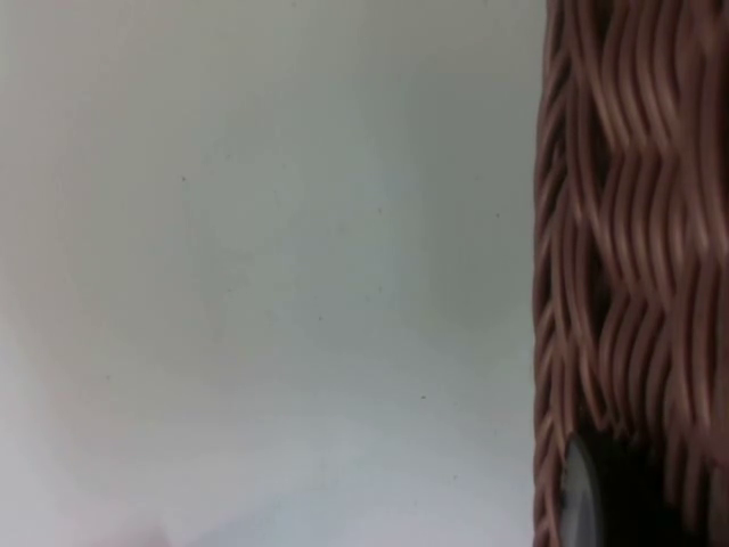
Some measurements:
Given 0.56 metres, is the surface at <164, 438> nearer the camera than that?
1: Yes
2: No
1
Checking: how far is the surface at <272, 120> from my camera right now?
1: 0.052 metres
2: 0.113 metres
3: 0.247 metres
3
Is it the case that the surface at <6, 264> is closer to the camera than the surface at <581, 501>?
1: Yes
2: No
2
